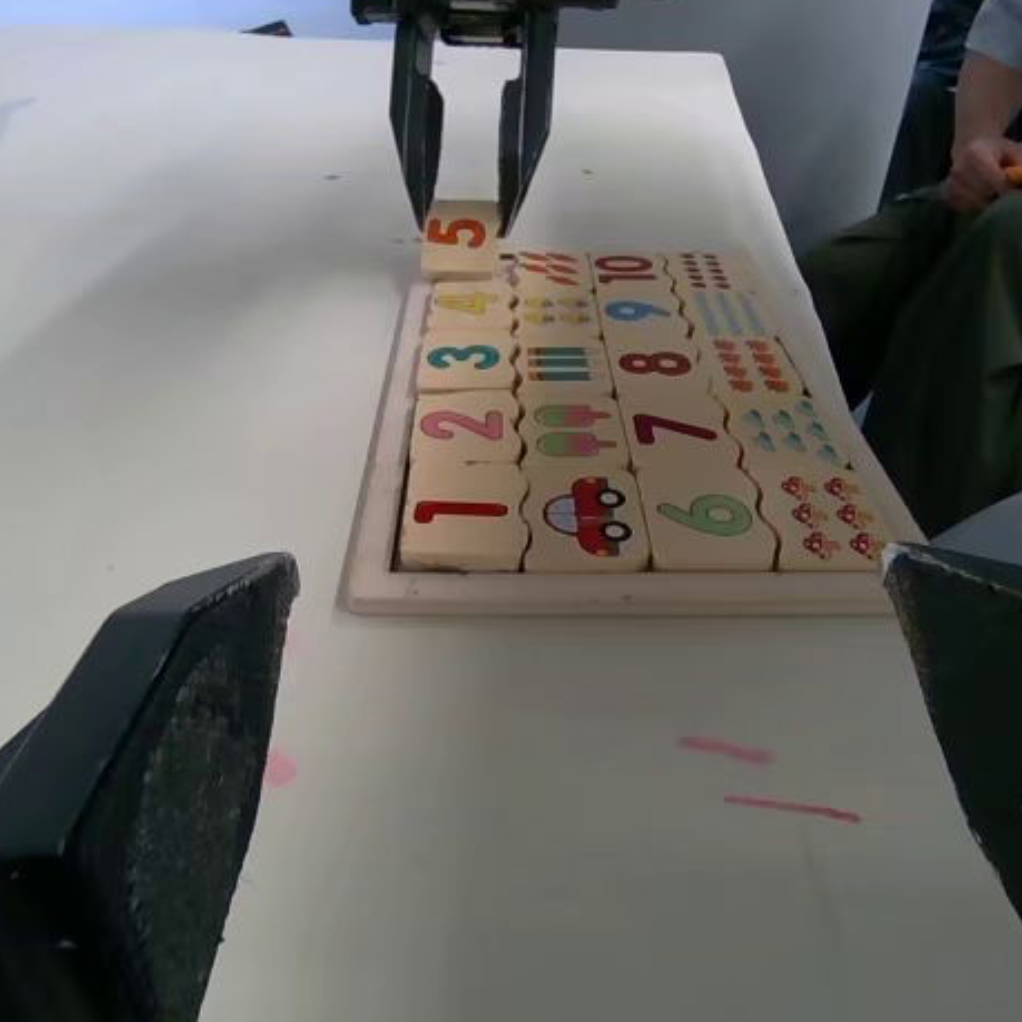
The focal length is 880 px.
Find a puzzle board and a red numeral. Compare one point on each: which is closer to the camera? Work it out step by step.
Puzzle board: at (606, 441), depth ≈ 22.8 cm
Red numeral: at (428, 511), depth ≈ 20.3 cm
Depths: 20.3 < 22.8
Answer: red numeral
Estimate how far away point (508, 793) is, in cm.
14.9
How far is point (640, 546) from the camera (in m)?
0.194
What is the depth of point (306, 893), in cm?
13.2
